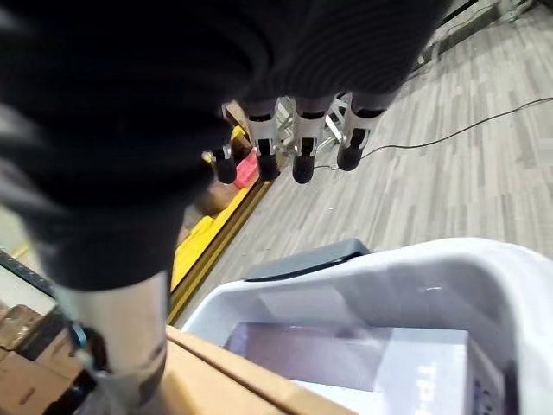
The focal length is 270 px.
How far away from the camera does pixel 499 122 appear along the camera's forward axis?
0.929 m

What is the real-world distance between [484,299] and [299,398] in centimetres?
14.7

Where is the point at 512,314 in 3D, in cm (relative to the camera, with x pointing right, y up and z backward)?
(14.0, -5.3, -15.1)

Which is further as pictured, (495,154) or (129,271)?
(495,154)

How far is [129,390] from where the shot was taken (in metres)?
0.095

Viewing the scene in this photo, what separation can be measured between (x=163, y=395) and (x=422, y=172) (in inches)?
43.47

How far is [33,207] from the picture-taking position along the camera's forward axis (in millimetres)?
55

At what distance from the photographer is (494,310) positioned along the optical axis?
0.569 feet

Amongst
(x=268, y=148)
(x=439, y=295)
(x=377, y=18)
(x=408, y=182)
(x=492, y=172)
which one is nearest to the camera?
(x=377, y=18)

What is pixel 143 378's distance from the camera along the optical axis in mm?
95

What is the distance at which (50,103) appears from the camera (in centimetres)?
5.0

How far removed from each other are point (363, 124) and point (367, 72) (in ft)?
0.193

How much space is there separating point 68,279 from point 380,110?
0.422 ft

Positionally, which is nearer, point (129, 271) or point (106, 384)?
point (129, 271)

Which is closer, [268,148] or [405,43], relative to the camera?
[405,43]

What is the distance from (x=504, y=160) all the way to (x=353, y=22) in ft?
3.454

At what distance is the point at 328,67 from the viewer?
0.259 ft

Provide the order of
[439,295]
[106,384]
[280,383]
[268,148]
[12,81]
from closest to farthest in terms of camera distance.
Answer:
[12,81] → [106,384] → [280,383] → [268,148] → [439,295]

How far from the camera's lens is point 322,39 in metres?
0.070

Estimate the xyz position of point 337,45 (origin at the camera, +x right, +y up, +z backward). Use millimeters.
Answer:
(20, 47, -73)

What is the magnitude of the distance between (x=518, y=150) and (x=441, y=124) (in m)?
0.354

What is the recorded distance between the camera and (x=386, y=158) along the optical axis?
47.38 inches

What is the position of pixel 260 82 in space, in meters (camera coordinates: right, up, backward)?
(-0.001, 0.039, -0.077)
